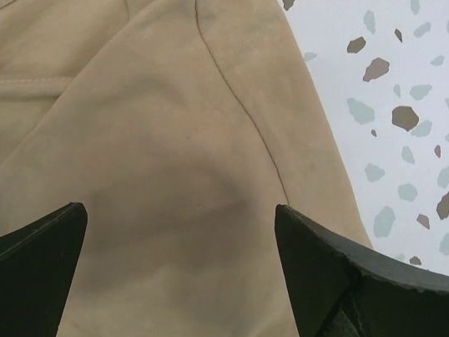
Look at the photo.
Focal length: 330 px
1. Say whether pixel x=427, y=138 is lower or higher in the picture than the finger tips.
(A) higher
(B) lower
A
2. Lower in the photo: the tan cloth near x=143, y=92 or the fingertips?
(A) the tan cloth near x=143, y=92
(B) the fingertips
B
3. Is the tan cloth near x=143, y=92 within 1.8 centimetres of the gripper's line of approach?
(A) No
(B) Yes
A
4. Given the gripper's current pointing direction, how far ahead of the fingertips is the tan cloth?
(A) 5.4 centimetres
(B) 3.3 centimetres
A
